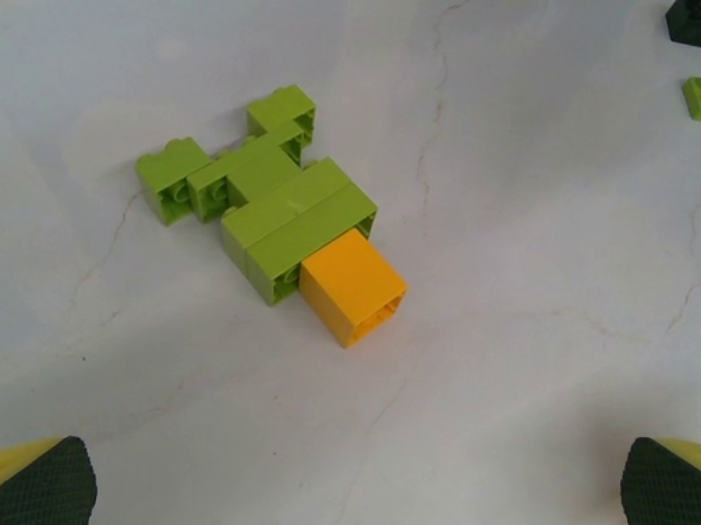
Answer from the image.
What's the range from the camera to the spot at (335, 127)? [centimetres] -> I'd say 32.2 centimetres.
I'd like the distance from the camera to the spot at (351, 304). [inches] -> I'd estimate 9.3 inches.
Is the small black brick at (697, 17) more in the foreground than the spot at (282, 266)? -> Nope.
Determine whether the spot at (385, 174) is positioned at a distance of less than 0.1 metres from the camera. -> Nope.
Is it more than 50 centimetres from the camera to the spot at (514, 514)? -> Nope.
